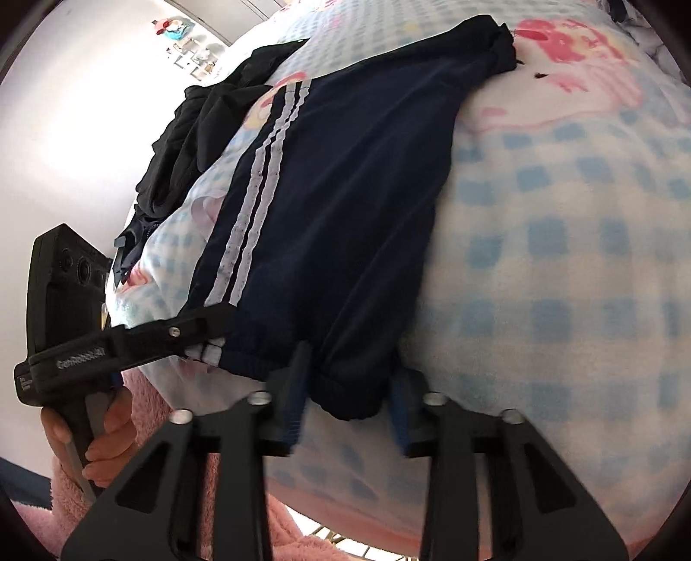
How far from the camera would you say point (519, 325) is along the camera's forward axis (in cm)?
7.7

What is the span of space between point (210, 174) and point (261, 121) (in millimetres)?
93

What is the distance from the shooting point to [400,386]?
8.7cm

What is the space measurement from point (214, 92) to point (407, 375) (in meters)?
0.441

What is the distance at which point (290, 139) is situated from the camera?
18.5 cm

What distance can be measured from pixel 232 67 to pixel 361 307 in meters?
1.061

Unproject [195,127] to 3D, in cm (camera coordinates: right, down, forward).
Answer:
(-23.1, -24.0, 31.6)

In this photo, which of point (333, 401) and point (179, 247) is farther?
point (179, 247)

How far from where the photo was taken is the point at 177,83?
164.0cm

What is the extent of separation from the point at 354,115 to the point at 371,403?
176mm

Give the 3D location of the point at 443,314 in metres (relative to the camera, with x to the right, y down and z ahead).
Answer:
(0.039, 0.013, 0.098)

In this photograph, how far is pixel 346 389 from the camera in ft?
0.344

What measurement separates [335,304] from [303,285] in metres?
0.018

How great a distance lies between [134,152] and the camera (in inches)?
59.28

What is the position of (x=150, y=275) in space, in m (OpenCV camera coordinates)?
(-0.240, -0.006, 0.267)

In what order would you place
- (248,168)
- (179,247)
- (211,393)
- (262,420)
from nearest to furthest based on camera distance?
(262,420) < (211,393) < (248,168) < (179,247)

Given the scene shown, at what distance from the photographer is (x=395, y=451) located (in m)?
0.092

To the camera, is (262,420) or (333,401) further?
(333,401)

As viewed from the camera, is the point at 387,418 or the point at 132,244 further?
the point at 132,244

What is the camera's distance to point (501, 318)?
83 mm

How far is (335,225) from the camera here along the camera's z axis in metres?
0.126

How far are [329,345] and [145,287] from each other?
286 mm

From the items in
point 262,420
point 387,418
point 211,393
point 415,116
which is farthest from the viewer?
point 211,393
